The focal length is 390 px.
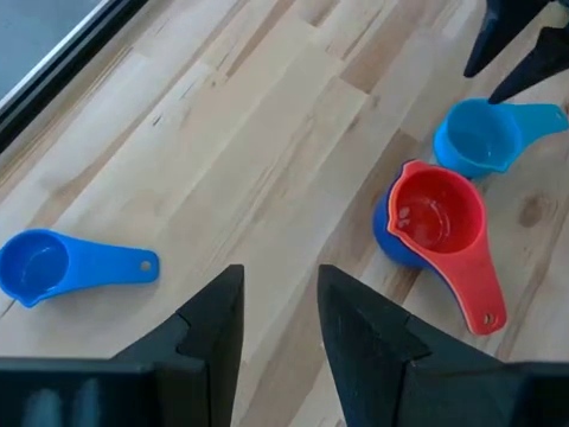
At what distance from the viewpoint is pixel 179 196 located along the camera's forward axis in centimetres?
36.6

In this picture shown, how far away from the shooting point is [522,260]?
14.96 inches

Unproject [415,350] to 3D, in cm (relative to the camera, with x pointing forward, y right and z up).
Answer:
(6.3, 2.1, -2.2)

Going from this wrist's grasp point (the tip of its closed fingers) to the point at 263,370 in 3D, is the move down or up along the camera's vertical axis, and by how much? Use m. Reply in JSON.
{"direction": "down", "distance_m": 0.114}

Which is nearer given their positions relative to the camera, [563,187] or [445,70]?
[563,187]

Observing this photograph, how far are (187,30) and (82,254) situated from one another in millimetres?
274

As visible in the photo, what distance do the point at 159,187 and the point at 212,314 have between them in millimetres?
317

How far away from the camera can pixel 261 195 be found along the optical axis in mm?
375

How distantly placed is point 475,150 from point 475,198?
92mm

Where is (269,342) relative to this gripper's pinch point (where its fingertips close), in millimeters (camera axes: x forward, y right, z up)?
(224, -14, -92)

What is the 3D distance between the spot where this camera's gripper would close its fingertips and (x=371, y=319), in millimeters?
39

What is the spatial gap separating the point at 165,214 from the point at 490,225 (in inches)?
12.34

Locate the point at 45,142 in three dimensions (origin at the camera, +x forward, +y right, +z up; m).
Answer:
(0.368, -0.242, 0.072)

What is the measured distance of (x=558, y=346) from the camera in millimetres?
358

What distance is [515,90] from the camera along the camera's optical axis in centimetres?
32.5

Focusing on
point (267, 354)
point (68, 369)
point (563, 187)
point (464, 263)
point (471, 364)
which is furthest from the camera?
point (563, 187)

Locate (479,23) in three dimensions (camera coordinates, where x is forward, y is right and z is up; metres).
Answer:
(0.465, 0.225, 0.221)

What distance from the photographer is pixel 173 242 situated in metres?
0.352

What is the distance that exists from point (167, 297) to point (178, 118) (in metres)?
0.183

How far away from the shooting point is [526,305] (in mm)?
367

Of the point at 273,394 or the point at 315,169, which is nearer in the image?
the point at 273,394

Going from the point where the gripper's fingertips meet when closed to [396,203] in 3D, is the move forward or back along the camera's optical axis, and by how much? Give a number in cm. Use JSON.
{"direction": "forward", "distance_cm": 21.9}

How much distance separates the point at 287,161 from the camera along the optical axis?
1.273 ft

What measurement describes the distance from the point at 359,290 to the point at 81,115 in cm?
38.9

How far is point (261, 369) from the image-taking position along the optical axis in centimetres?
32.7

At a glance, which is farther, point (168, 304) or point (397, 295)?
point (397, 295)

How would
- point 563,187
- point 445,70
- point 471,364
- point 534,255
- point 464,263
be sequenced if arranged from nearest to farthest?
point 471,364, point 464,263, point 534,255, point 563,187, point 445,70
